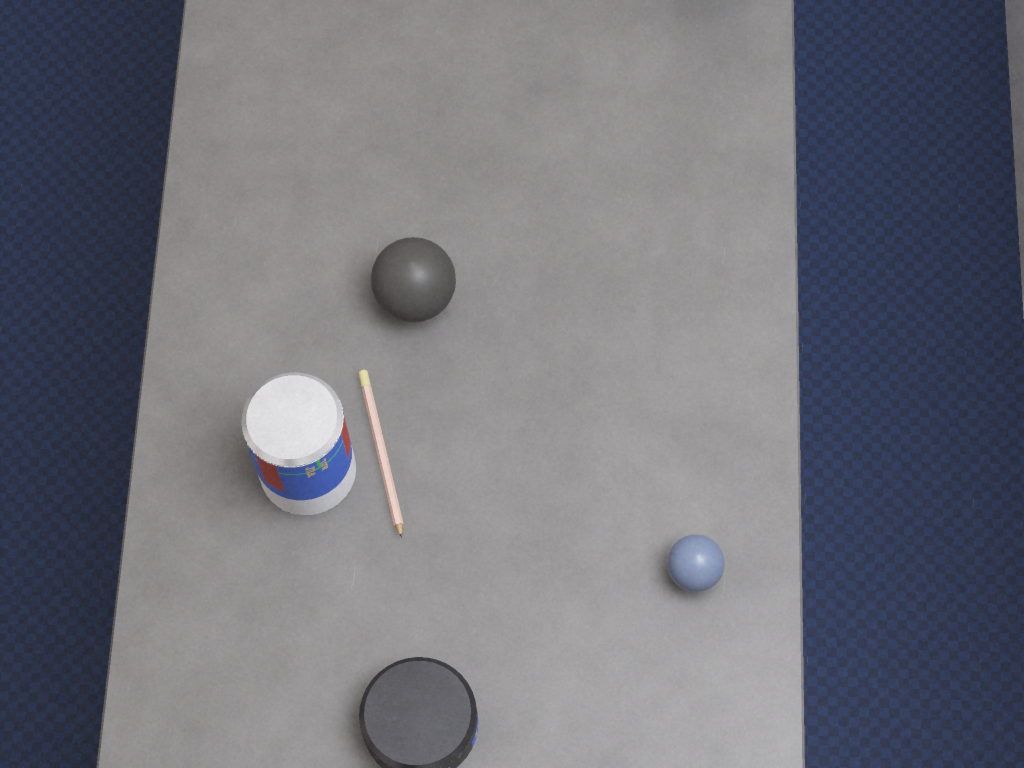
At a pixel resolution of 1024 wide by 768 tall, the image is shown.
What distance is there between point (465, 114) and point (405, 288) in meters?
0.202

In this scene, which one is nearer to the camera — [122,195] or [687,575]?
[687,575]

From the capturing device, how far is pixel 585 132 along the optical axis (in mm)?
1824

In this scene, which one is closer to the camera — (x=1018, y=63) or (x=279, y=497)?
(x=279, y=497)

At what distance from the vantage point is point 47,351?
2425mm

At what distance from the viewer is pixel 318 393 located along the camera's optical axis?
1616mm

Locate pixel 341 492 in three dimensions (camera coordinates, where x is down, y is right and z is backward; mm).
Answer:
(82, -129, -1683)

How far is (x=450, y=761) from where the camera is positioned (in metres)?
1.585

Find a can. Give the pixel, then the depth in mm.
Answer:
(299, 443), 1601 mm

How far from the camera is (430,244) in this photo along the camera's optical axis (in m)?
1.723

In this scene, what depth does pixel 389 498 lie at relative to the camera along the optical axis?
169.3cm

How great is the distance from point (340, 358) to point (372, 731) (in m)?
0.313

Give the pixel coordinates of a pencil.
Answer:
(381, 451)

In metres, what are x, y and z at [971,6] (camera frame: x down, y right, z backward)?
(-0.436, 0.531, -2.569)

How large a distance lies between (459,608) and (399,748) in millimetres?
127

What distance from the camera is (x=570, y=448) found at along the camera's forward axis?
67.41 inches

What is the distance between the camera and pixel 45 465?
7.779 ft

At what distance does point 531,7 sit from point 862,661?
0.790 meters

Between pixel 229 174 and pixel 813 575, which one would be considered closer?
pixel 229 174
